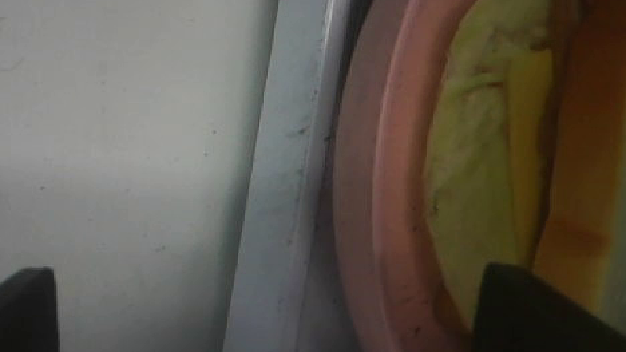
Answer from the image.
The side offset from the fingertips to the sandwich near x=508, y=141 works out to 0.073 m right.
The gripper's remaining advance to be level with the sandwich near x=508, y=141 is 0.083 m.
